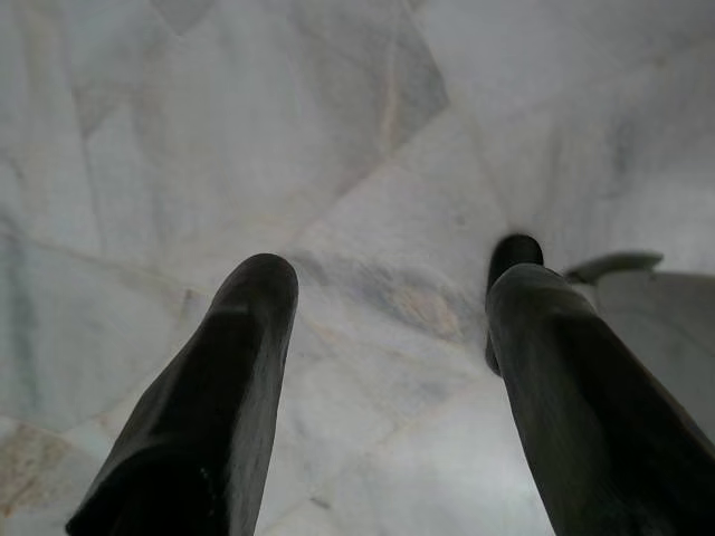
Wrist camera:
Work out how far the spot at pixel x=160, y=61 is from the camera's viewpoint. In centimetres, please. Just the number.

66.3

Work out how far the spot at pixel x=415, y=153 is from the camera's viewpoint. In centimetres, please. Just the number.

61.8

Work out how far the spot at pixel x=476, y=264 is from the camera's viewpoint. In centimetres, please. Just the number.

62.3

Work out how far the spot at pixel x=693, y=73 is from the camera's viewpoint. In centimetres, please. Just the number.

56.1

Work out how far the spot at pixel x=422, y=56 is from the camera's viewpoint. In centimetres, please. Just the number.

60.2

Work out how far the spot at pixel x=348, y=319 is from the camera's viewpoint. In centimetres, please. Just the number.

66.0

